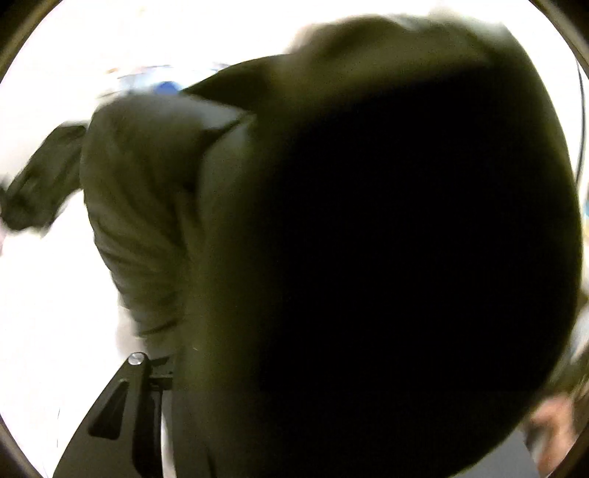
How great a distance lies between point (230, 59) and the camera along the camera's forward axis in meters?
0.745

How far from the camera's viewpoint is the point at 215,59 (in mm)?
718

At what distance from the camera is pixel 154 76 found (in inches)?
25.21

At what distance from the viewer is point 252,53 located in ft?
2.490

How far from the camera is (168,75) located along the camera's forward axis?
671 mm

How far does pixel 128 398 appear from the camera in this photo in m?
0.043

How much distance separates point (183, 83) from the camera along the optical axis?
2.384 ft
